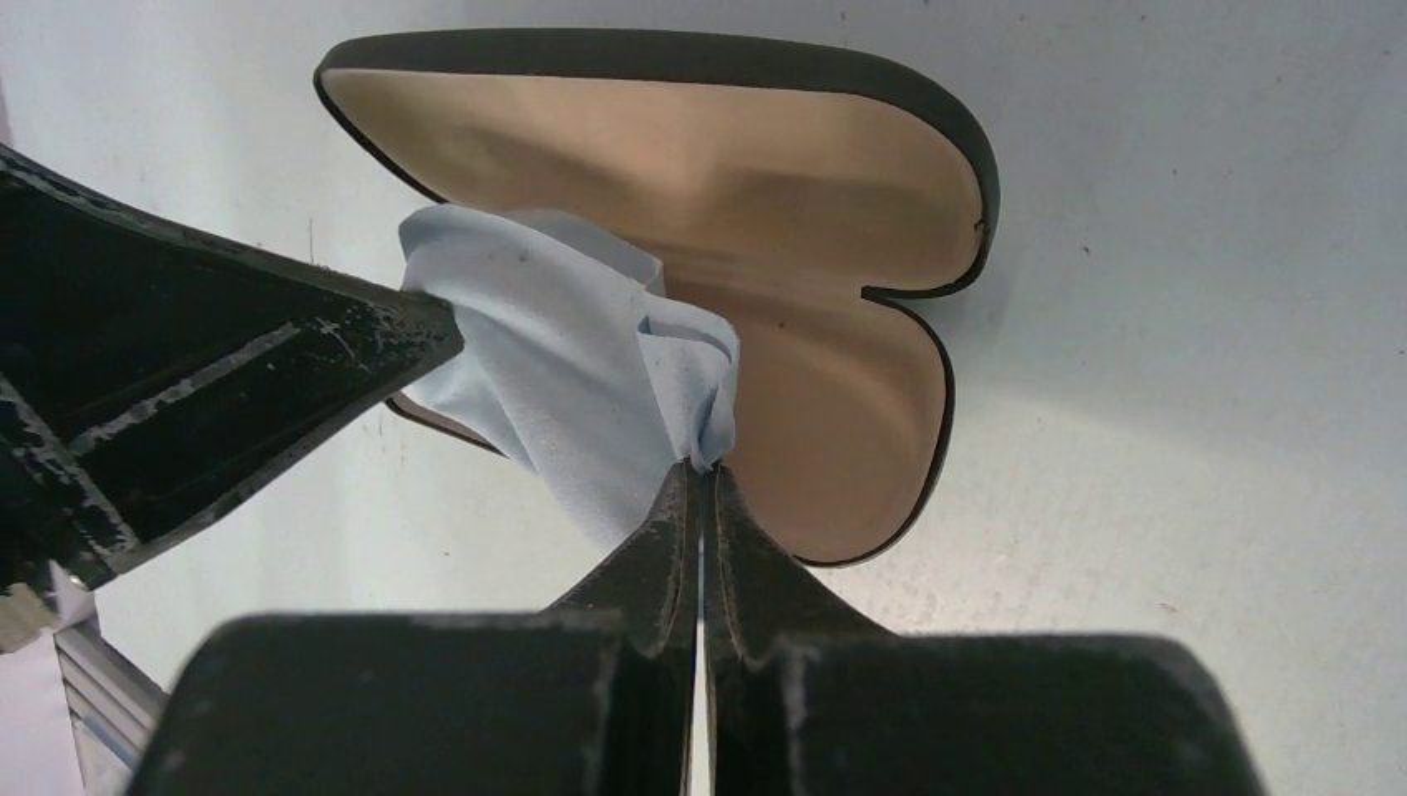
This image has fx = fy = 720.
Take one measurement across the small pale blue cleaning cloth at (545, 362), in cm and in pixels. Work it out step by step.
True span: about 5.7 cm
Edge pixels: (486, 439), (634, 249)
Span in pixels = sqrt((634 - 486)^2 + (439 - 249)^2) = 241 px
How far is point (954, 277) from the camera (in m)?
0.15
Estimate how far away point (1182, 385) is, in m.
0.14
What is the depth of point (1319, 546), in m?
0.14
